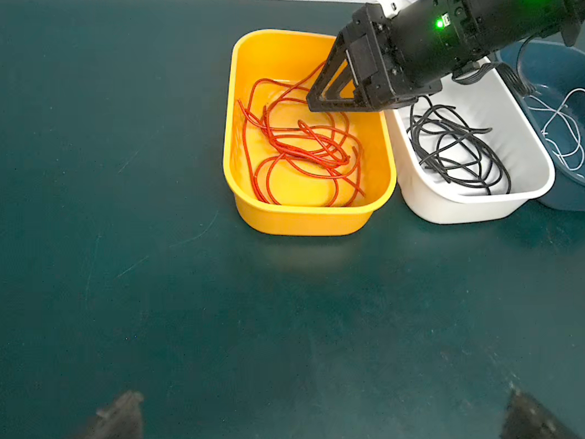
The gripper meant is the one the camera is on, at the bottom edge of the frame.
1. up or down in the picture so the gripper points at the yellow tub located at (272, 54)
up
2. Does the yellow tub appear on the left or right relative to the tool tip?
left
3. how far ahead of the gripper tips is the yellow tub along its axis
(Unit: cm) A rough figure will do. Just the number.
43
